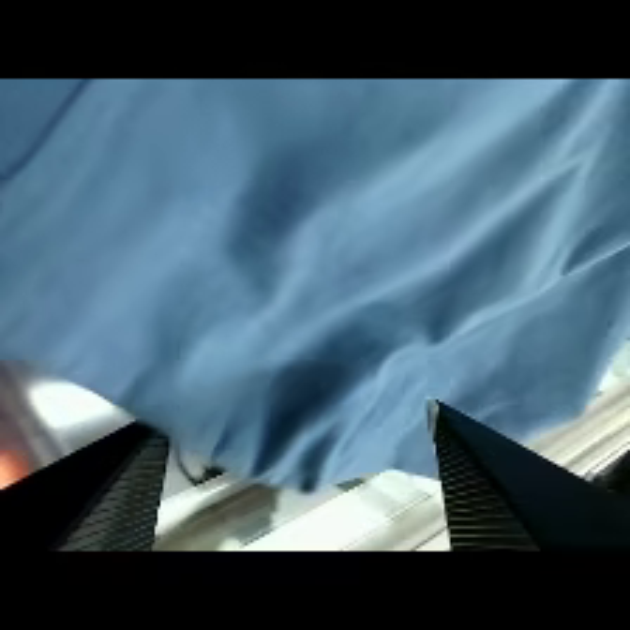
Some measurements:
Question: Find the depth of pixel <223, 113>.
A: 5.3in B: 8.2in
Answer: A

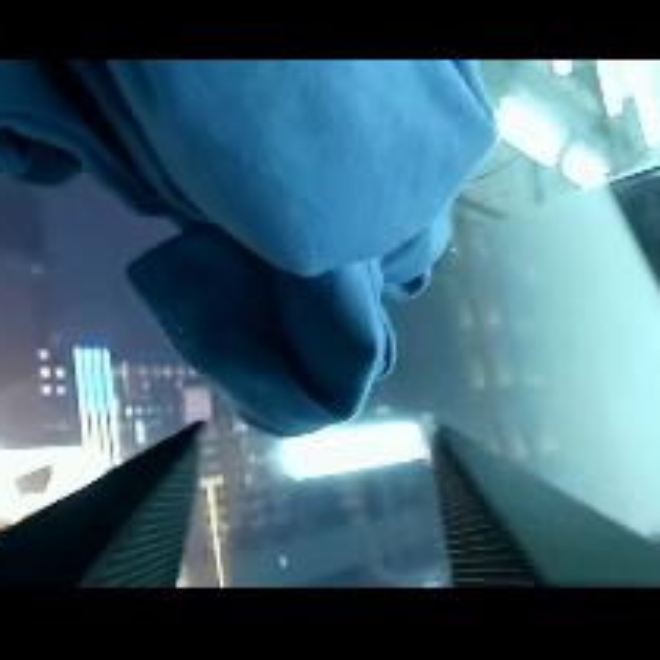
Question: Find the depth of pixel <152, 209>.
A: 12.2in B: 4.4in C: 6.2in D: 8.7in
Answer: C

